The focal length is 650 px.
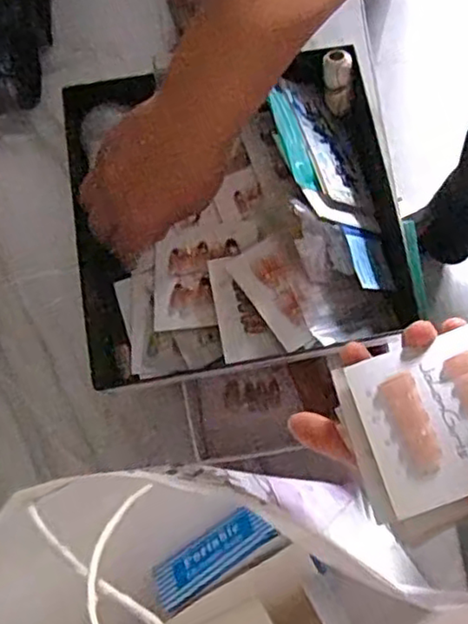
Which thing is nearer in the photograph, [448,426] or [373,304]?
[448,426]

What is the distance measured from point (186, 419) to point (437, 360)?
10.15 inches

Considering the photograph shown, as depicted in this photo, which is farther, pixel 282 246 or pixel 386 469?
pixel 282 246

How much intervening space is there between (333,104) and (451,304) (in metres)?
0.921

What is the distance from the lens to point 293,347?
456 millimetres

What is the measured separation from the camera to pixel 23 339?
57.6cm

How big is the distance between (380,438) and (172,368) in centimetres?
21.4

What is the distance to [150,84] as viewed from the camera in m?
0.485

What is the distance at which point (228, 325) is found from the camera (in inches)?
18.50

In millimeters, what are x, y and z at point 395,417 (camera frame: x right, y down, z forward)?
(79, 50, 318)

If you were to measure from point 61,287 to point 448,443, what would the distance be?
1.250 feet

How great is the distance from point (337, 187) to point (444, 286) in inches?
36.93

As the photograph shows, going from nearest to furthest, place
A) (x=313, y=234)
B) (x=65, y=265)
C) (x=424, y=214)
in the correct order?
(x=313, y=234) < (x=65, y=265) < (x=424, y=214)

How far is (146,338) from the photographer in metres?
0.497

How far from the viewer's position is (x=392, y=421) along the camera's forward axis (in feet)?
1.043

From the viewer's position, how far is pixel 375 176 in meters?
0.497

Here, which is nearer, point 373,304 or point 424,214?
point 373,304

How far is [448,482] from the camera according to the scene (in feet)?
0.973

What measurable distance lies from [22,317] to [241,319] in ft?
0.700

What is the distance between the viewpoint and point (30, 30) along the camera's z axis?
571mm

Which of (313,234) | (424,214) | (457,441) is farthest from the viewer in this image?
(424,214)

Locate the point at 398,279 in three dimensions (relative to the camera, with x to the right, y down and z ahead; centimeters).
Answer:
(12.7, -2.5, 49.5)

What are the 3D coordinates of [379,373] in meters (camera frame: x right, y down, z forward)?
(0.074, 0.031, 0.334)
